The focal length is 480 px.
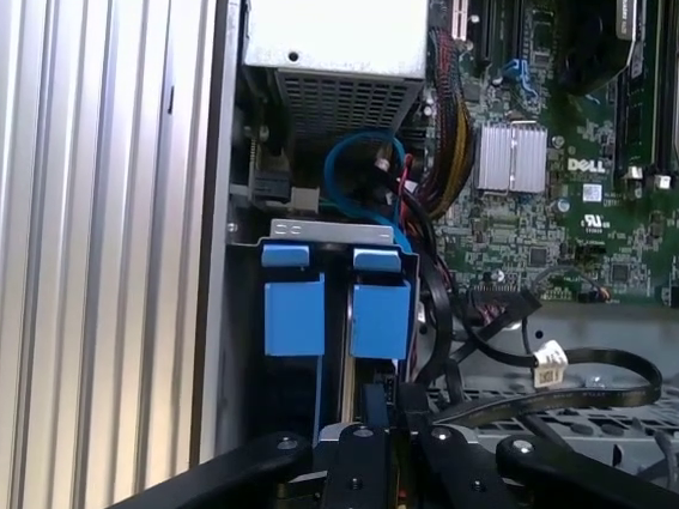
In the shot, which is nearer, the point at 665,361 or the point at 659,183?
the point at 659,183

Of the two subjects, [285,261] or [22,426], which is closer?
[285,261]

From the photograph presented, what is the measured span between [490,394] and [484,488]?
0.754ft

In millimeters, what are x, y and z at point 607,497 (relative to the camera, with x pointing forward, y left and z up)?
(85, -50, -45)

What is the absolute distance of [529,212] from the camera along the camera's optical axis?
0.309m

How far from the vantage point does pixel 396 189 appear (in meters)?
0.226

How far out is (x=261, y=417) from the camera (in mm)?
247

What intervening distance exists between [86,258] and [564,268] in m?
0.318

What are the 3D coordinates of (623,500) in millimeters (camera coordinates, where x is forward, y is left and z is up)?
(83, -52, -45)

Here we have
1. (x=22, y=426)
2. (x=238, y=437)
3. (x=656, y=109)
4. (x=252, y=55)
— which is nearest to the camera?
(x=252, y=55)

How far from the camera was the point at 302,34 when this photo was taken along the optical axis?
16.1 cm

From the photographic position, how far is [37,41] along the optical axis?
32.0cm

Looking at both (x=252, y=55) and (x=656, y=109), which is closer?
(x=252, y=55)

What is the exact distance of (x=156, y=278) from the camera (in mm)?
321

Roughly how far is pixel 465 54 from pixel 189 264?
0.753 ft

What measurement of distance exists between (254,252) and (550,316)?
0.234 meters

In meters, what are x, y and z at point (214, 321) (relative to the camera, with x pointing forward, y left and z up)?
(0.158, 0.041, -0.022)

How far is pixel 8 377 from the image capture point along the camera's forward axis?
31.4 centimetres

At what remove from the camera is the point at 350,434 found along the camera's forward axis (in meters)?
0.116

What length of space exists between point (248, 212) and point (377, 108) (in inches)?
2.64

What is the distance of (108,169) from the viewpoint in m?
0.321

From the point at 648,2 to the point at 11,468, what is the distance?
1.692ft

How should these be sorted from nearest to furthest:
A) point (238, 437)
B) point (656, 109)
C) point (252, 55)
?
point (252, 55)
point (238, 437)
point (656, 109)
